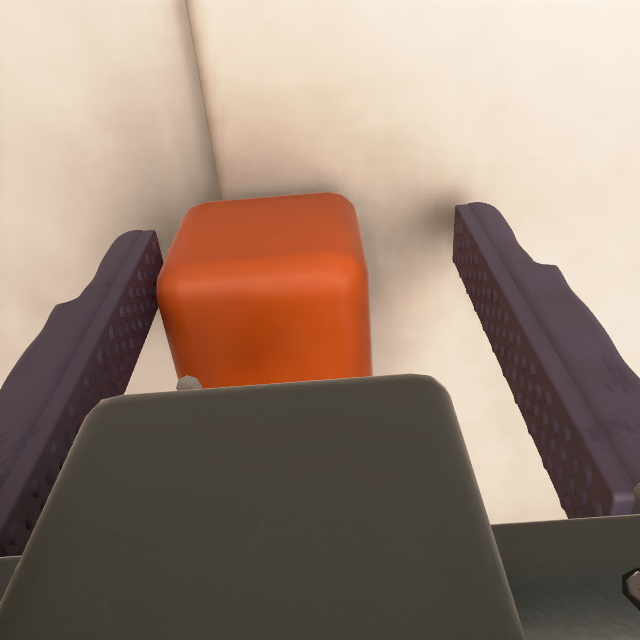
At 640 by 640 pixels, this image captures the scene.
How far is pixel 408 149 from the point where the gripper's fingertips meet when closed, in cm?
3.8

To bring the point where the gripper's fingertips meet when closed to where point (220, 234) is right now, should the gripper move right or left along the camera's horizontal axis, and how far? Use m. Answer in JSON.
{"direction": "left", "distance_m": 0.021}

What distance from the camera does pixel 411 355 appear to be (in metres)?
0.205

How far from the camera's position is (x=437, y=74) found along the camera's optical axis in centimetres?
15.6

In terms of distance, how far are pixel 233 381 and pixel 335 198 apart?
56 millimetres

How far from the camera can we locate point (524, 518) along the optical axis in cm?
25.3

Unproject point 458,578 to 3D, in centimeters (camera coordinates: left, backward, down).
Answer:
(-0.8, -3.5, 1.5)

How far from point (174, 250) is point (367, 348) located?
52 mm

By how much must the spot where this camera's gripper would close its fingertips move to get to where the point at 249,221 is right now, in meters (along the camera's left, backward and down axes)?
(0.014, 0.015, -0.004)

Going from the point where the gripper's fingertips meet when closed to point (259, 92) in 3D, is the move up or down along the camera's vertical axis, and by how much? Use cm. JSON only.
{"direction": "up", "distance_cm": 3.8}

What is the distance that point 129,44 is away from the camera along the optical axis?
16.4 centimetres

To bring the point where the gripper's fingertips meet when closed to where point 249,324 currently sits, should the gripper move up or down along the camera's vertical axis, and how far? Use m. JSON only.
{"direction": "down", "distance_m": 0.022}

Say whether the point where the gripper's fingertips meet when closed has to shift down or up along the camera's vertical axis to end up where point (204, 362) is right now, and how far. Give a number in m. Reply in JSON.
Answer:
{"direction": "down", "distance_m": 0.031}

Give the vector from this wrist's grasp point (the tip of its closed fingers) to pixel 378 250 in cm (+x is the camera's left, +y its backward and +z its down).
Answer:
(-2.1, -1.6, 0.0)

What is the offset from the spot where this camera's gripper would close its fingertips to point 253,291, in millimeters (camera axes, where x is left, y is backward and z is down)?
(11, 34, 15)

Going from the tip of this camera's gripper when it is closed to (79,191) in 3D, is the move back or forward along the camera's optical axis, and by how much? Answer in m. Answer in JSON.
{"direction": "forward", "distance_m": 0.019}

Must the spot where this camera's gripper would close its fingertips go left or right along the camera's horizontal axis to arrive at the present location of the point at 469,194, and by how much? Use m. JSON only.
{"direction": "right", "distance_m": 0.047}

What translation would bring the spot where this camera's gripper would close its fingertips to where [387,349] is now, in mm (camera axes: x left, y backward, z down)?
(-27, -36, 31)

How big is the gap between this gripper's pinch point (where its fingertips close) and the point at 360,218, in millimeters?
20

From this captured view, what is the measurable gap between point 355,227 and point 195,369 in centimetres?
5.3
